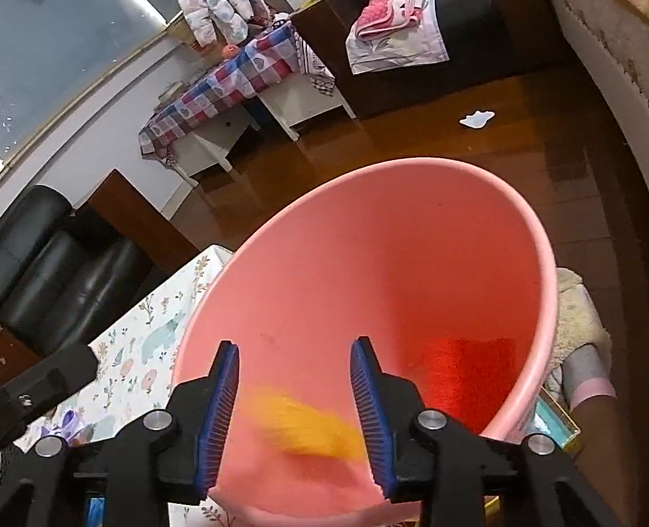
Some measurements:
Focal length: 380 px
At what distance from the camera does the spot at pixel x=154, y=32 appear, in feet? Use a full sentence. The estimated depth of the spot at pixel x=154, y=32 from the camera is 6.8 ft.
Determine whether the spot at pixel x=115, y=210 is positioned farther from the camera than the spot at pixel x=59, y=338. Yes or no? yes
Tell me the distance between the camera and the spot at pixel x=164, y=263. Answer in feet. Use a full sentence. The photo places the spot at pixel x=164, y=263 at a depth of 4.4 ft.
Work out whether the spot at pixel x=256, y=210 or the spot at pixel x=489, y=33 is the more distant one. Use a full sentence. Ranking the spot at pixel x=256, y=210 and the spot at pixel x=489, y=33 by depth, the farther comes out as the spot at pixel x=256, y=210.
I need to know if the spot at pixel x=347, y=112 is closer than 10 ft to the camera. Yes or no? yes
